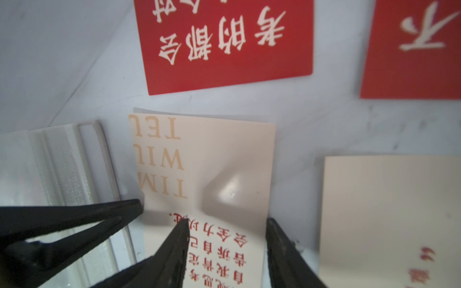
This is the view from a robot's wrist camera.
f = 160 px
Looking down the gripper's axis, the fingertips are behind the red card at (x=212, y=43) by 0.036 m.
